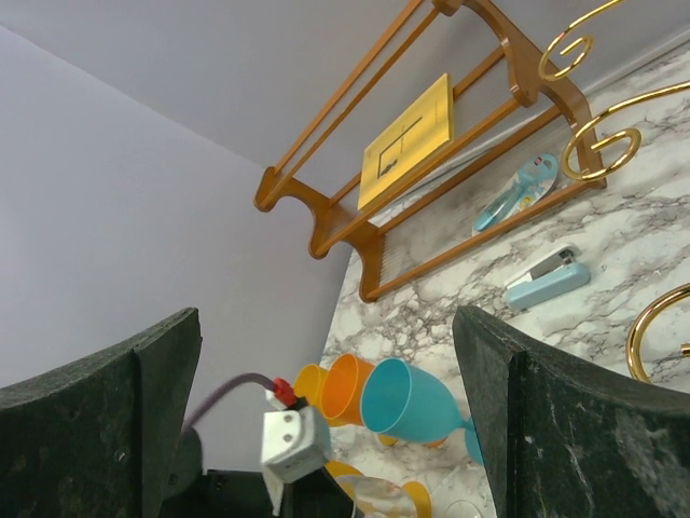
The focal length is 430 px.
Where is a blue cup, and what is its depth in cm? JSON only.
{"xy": [408, 405], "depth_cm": 41.5}
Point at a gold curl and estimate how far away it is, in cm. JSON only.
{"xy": [585, 42], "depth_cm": 57.1}
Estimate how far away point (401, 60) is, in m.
0.692
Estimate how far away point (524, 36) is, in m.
0.558
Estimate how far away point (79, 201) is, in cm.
82.9
